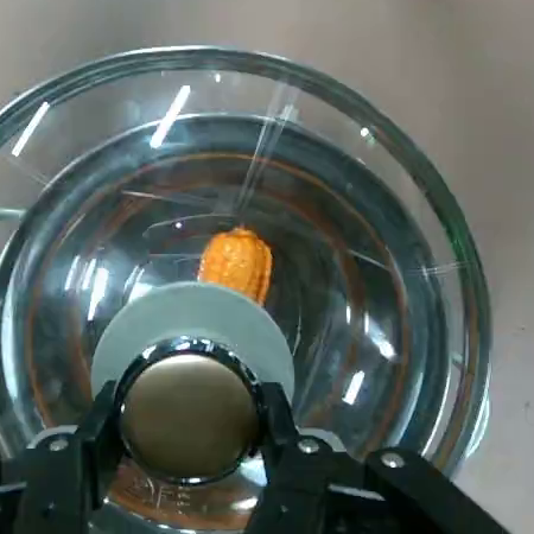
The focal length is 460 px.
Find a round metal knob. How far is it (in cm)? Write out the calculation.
Position in the image: (190, 414)
Opposite edges: (136, 380), (240, 457)
Apparent span = √((240 − 136)² + (457 − 380)²) = 129 px
True span ≈ 3.5 cm
Distance from the camera = focal length × true span / apparent span = 460 × 3.5 / 129 = 12.5 cm
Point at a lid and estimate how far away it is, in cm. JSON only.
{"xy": [151, 169], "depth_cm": 20.4}
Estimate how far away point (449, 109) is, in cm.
37.7
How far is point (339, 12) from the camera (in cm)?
37.2
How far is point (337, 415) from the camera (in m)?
0.216
